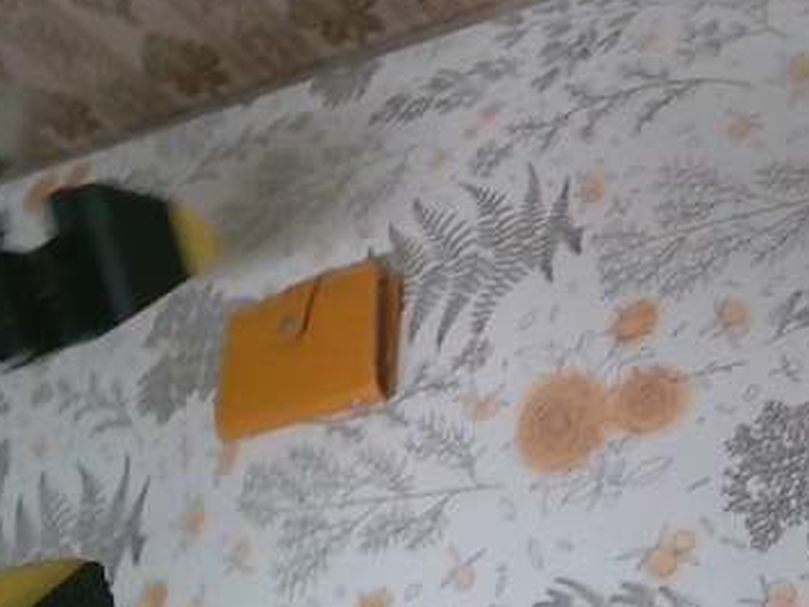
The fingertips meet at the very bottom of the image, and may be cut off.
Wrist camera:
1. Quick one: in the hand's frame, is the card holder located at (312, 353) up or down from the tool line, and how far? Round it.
For the arm to point straight at the card holder located at (312, 353), its up/down shift in gripper coordinates is 17 cm down.
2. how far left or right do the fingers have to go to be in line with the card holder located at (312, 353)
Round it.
The arm's lateral step to align the jaws with the card holder located at (312, 353) is 12 cm to the left.
